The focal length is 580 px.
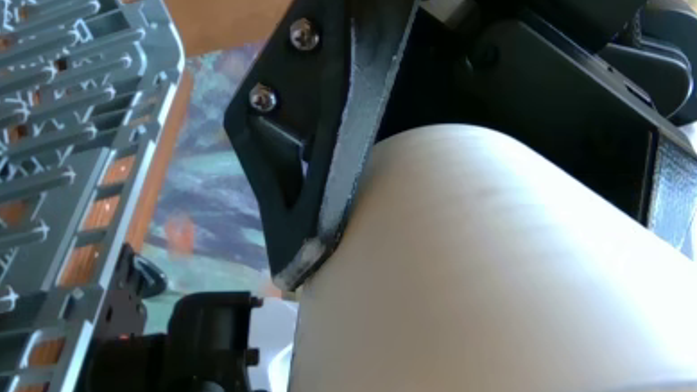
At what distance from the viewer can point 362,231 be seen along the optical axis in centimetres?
11.2

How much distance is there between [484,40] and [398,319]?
0.088m

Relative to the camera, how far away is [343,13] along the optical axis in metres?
0.122

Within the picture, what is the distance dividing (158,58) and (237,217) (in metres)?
0.528

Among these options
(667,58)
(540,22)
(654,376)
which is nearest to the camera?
(654,376)

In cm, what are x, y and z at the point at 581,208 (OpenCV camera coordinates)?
(4.1, 0.2, 10.7)

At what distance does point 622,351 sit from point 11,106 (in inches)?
15.69

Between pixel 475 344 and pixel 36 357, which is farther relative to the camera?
pixel 36 357

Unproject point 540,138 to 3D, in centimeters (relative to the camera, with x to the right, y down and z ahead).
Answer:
(5.0, -1.5, 16.0)

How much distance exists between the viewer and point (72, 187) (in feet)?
1.408

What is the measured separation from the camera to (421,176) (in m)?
0.117

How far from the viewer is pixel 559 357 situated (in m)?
0.072

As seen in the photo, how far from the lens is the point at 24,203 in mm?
415

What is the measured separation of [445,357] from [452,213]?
33 mm

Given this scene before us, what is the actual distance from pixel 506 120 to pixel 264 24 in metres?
0.728

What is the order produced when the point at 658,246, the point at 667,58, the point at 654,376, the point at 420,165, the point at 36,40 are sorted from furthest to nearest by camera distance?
1. the point at 36,40
2. the point at 667,58
3. the point at 420,165
4. the point at 658,246
5. the point at 654,376

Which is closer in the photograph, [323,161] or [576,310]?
[576,310]

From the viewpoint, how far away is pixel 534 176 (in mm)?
117

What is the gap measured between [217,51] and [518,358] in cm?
84.3

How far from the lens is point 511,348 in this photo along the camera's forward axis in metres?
0.075

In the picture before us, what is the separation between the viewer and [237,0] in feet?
2.651

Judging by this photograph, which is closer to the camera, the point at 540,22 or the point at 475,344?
the point at 475,344

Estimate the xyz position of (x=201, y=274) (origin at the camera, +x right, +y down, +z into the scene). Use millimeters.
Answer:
(-305, 163, 1178)
